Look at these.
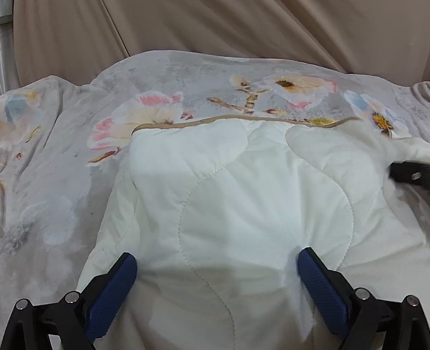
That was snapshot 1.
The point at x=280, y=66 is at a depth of 46.6cm.
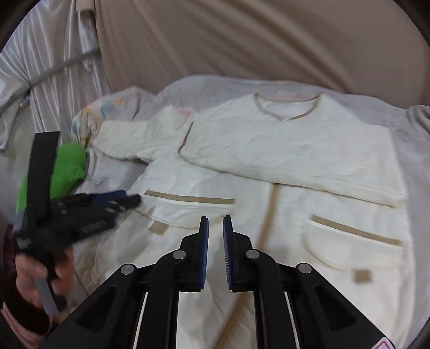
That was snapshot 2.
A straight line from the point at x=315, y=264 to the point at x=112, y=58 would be 98.2cm long.
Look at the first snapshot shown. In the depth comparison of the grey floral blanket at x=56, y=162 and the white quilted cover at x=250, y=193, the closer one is the white quilted cover.
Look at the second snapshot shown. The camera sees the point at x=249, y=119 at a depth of 34.2cm.
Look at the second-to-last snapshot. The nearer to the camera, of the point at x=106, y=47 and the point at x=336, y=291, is the point at x=336, y=291.
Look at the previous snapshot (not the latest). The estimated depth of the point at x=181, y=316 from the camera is 9.0cm.
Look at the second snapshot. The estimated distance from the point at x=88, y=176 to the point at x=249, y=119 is 49.3cm.
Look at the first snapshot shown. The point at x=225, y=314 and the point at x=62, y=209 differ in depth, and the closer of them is the point at x=225, y=314.
